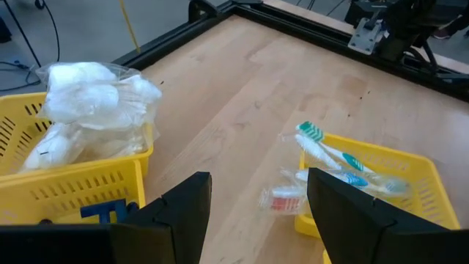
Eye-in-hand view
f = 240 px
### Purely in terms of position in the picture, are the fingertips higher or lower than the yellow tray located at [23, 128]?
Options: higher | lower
lower

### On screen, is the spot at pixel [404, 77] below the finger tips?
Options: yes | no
no

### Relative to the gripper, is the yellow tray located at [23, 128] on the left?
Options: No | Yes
Yes

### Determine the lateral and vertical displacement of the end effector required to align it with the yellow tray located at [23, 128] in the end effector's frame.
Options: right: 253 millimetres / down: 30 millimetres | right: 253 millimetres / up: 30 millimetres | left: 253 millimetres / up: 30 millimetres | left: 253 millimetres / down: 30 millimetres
left: 253 millimetres / down: 30 millimetres

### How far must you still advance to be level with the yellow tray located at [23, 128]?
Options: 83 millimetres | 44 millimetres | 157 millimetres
157 millimetres

